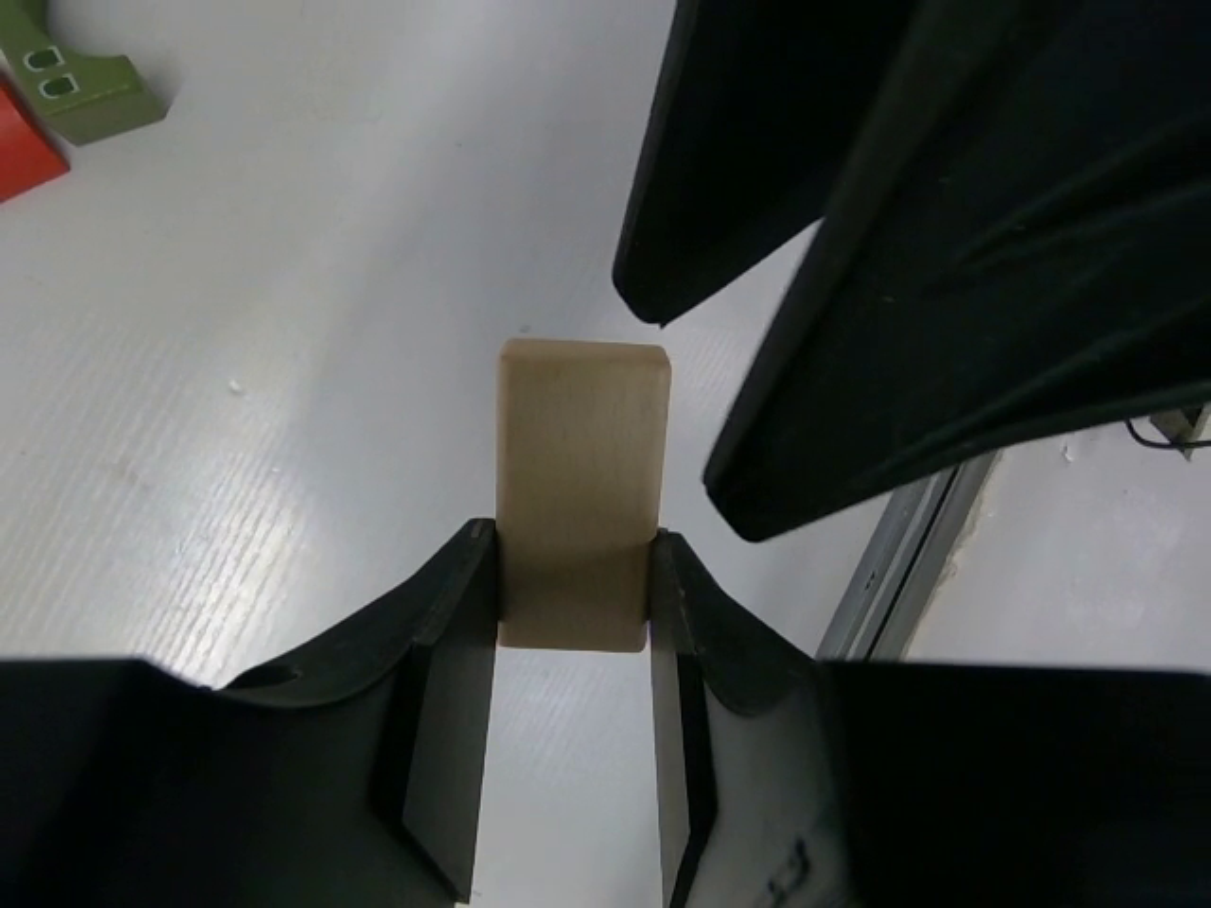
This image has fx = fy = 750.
**Is the pale tan wooden block at pixel [581, 407]'s width bigger than 5 centimeters?**
No

**which is deeper the pale tan wooden block at pixel [581, 407] or the red block at pixel [31, 161]
Reply in plain English.**
The red block is the farther one.

